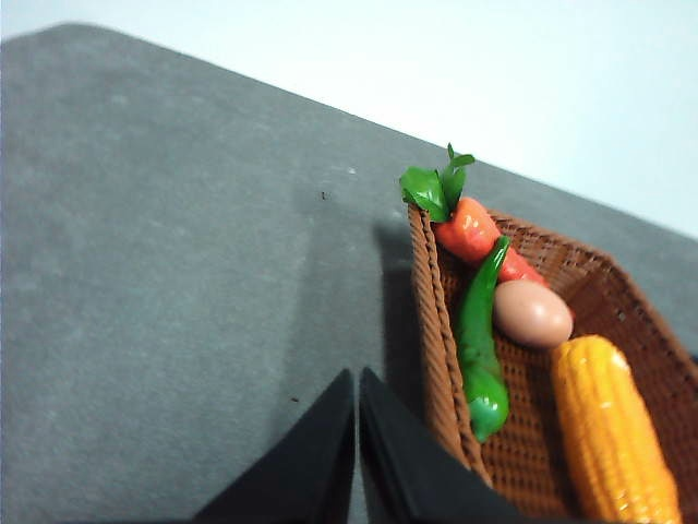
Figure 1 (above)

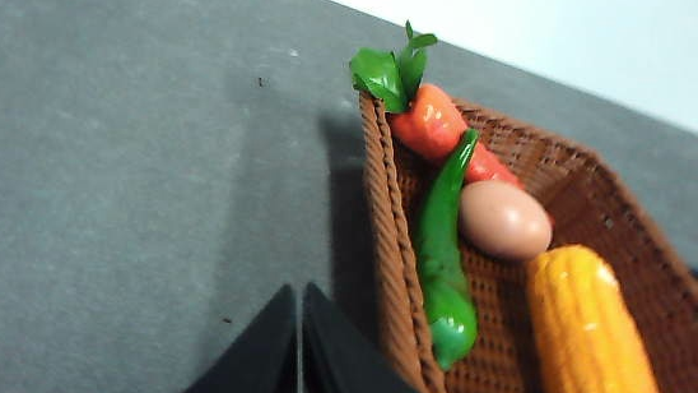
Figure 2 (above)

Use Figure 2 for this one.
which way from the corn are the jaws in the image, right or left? Left
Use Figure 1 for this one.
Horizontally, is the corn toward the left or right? Right
